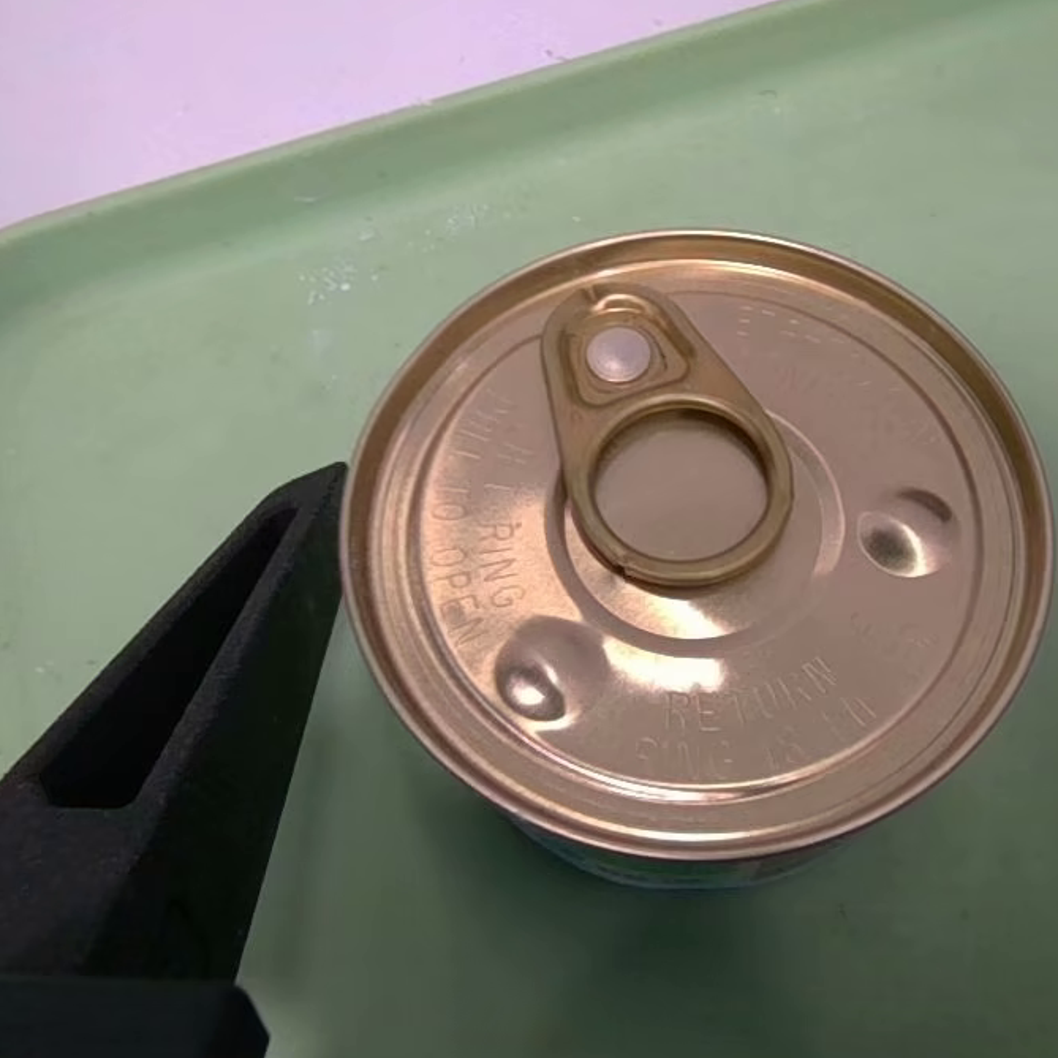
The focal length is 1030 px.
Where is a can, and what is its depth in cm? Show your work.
Pixel: (695, 551)
Edges: (463, 780), (932, 311)
Apparent span = √((932 - 463)² + (780 - 311)²) = 663 px
Actual span ≈ 6.6 cm
Distance = focal length · actual span / apparent span = 1030 · 6.6 / 663 = 10.3 cm
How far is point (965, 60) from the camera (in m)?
0.17
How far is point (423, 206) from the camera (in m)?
0.16
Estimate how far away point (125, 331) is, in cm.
15.4
